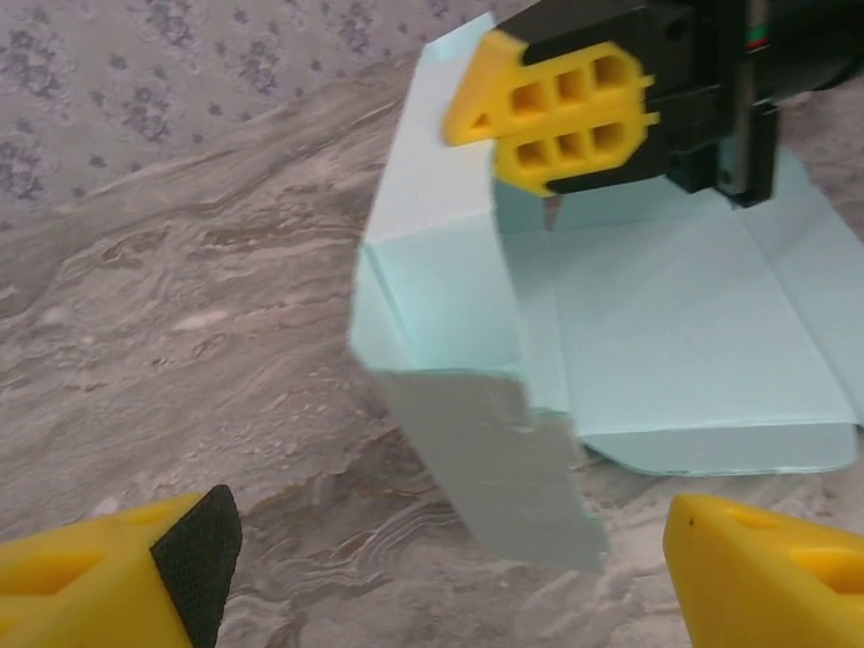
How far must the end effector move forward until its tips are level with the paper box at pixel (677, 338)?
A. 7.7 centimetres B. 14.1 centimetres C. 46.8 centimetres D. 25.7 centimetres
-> B.
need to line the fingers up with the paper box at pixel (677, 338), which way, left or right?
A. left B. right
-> B.
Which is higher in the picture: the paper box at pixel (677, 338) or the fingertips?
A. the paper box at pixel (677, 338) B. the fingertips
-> A.
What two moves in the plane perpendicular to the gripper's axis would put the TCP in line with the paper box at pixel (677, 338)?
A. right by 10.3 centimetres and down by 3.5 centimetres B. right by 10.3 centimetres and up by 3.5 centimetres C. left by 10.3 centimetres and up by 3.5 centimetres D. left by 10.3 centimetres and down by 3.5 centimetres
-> A.
